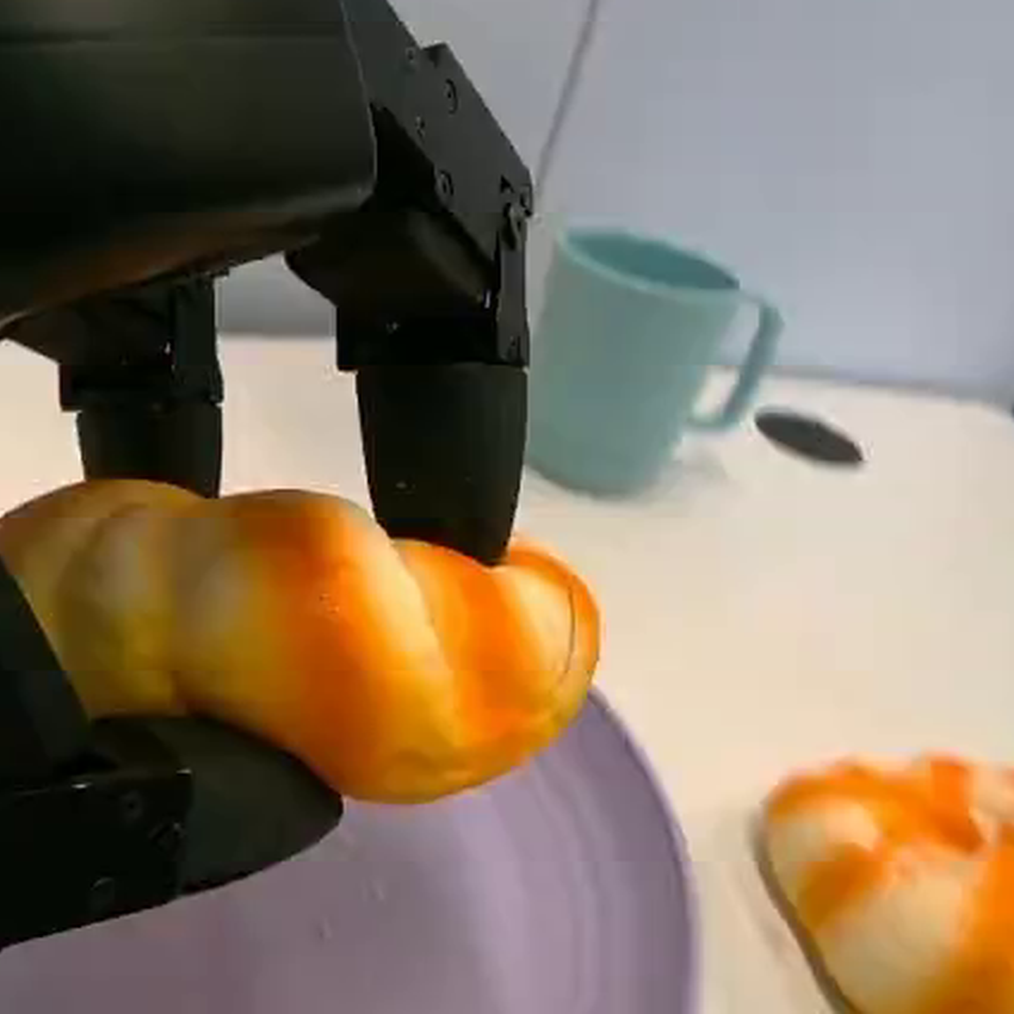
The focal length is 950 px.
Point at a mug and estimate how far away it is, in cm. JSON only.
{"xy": [640, 311], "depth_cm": 34.3}
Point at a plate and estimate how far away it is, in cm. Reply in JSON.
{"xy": [533, 893], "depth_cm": 21.5}
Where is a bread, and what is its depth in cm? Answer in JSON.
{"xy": [941, 883], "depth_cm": 20.3}
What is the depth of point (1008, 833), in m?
0.23
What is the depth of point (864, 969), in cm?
19.9
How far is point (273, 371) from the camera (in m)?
0.43
